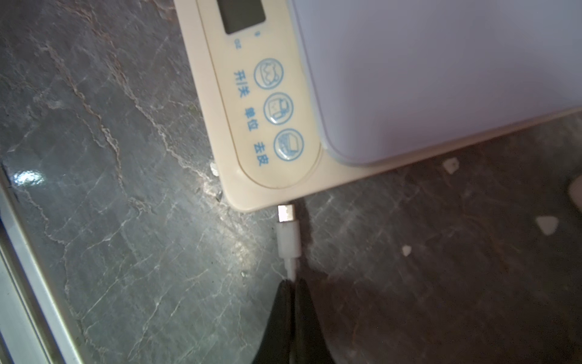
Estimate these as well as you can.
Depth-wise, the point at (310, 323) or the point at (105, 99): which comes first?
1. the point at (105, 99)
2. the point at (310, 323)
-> 2
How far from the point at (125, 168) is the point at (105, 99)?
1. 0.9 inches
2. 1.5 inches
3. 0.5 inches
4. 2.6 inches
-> 2
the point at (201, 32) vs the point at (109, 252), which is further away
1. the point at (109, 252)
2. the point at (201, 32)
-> 1
